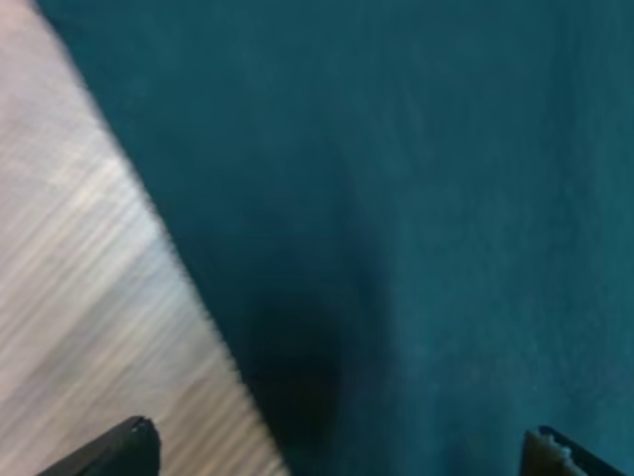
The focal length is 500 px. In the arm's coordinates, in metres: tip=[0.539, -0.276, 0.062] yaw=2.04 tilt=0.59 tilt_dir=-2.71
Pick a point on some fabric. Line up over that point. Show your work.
Fabric: at (488, 185)
Spot straight below the gripper: (333, 402)
Error right in the picture ≈ 0.050 m
Error up in the picture ≈ 0.071 m
Picture right, in the arm's axes = (cos(yaw), sin(yaw)) = (cos(2.04), sin(2.04)) = (-0.452, 0.892)
Picture up, in the arm's axes = (-sin(yaw), cos(yaw)) = (-0.892, -0.452)
Move = error right × picture right + error up × picture up = 0.050 × (-0.452, 0.892) + 0.071 × (-0.892, -0.452) = (-0.086, 0.013) m
Target = tip + move = (0.539, -0.276) + (-0.086, 0.013) = (0.453, -0.263) m
Distance to move = √((-0.086)² + 0.013²) = 0.087 m
Lined up before moving (within 0.02 m)? 0.087 ≥ 0.02, so no
